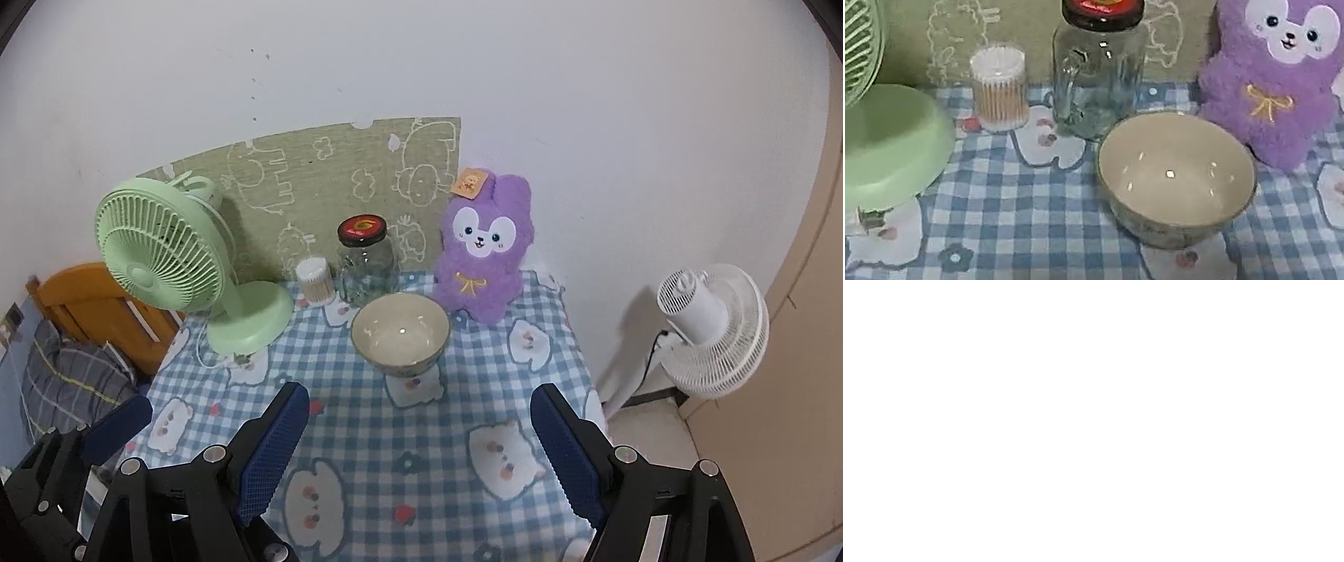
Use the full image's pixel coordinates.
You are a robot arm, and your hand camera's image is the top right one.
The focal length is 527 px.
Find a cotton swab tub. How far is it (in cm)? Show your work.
Pixel: (997, 85)
Endpoints: (997, 45), (1000, 129)
Size in pixels = √((1000 - 997)² + (129 - 45)²) = 84 px
True size ≈ 8.3 cm
Depth = focal length × true size / size in pixels = 527 × 8.3 / 84 = 52.1 cm
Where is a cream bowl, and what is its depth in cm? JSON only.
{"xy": [1176, 180], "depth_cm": 44.3}
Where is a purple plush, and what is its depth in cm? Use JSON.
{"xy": [1287, 56], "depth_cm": 44.5}
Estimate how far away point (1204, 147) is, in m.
0.440
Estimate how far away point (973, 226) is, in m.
0.435
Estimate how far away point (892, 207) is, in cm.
43.9
